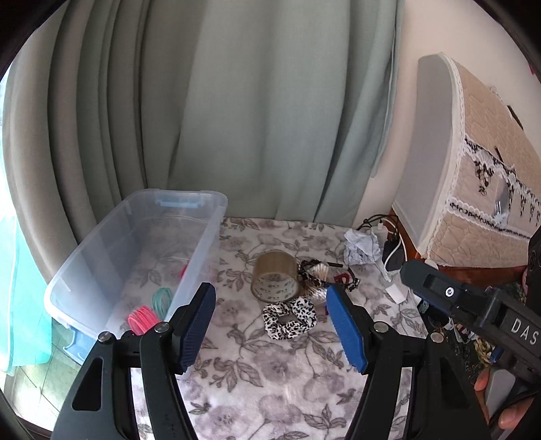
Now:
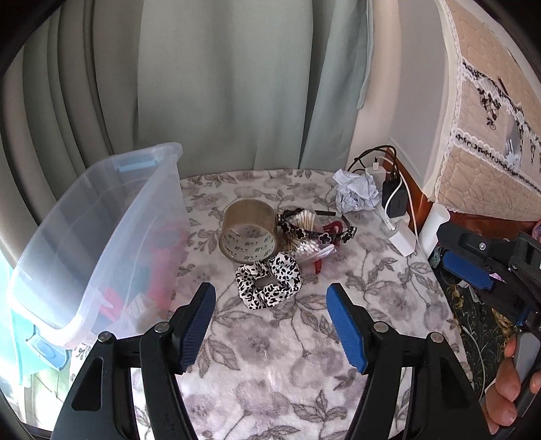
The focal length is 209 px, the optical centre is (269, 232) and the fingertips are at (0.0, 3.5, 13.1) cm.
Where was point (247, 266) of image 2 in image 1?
[274, 306]
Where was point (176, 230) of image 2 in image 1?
[206, 267]
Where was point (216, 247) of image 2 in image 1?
[243, 286]
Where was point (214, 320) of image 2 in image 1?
[241, 346]
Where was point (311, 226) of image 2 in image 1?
[325, 277]
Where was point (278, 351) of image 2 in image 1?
[294, 373]
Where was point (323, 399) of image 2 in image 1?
[328, 411]
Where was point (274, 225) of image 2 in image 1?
[296, 274]
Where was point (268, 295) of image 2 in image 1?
[289, 329]
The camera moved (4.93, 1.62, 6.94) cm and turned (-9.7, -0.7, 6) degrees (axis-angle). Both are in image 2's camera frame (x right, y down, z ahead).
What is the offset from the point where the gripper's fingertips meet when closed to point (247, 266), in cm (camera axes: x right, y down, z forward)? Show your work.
Match in image 1: (274, 306)
Lens distortion: small
Corrected for the turn = (274, 306) rotated by (9.7, 0.7, -6) degrees = (282, 267)
Disparity in x = 282 − 247 = 35 px
Pixels from centre = 282 − 269 = 13 px
Depth = (focal length × move right − pixels from centre × move ahead) / disparity = (209 × 4.93 − 13 × 6.94) / 35 = (1030.37 − 90.22) / 35 = 940.15 / 35 = 26.9 cm
Right of the camera = (x − centre x) × depth / focal length = (247 − 269) × 26.9 / 209 = -2.8 cm
Down from the camera = (y − centre y) × depth / focal length = (266 − 232) × 26.9 / 209 = 4.4 cm
Offset = (right, down, depth) − fingertips = (-2.8, 4.4, 26.9) − (0.0, 3.5, 13.1) = (-2.8, 0.9, 13.8) cm
Is that point where the fingertips would close? no
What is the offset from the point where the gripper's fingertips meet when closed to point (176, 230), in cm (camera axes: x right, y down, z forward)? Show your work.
Match in image 1: (206, 267)
Lens distortion: too large to triangulate
Depth by eye ≈ 30.2 cm
Right of the camera ≈ -14.5 cm
Down from the camera ≈ -0.4 cm
Offset = (right, down, depth) − fingertips = (-14.5, -0.4, 30.2) − (0.0, 3.5, 13.1) = (-14.5, -3.9, 17.1) cm
Is that point where the fingertips would close? no
